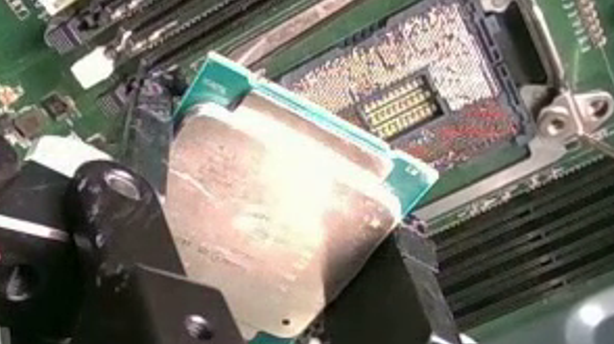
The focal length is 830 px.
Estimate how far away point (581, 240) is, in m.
0.252
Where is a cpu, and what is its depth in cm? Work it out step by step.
Pixel: (282, 188)
Endpoints: (180, 108), (358, 269)
Size in the image = √((358 - 180)² + (269 - 108)²) = 240 px
Real size ≈ 4.3 cm
Distance from the camera = focal length · real size / size in the image = 830 · 4.3 / 240 = 14.9 cm
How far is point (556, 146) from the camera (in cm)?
23.4
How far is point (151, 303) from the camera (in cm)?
9.0
